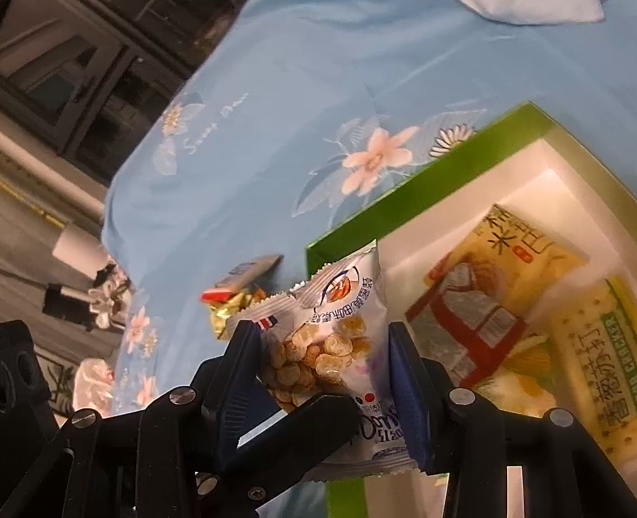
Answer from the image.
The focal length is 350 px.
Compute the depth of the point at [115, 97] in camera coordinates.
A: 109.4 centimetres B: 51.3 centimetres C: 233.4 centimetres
A

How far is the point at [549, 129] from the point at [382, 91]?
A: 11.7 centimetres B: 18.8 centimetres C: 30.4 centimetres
C

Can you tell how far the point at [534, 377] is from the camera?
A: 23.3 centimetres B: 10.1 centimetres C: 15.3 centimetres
C

